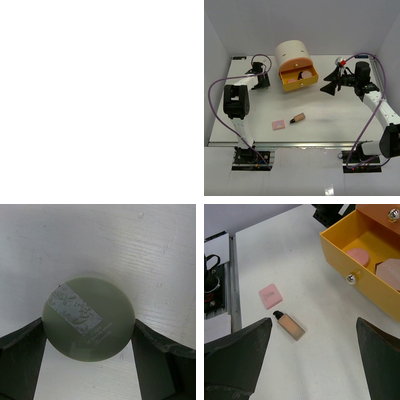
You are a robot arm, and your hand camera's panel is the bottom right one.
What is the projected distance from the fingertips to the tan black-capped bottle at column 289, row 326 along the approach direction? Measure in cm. 12.5 centimetres.
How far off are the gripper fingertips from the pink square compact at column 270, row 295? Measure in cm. The gap is 36.8 centimetres.
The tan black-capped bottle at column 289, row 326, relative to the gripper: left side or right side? Left, no doubt.
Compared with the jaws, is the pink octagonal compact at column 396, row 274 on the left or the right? Right, as far as I can tell.
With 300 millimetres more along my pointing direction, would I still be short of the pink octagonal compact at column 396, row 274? No.
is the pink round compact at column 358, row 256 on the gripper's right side Yes.
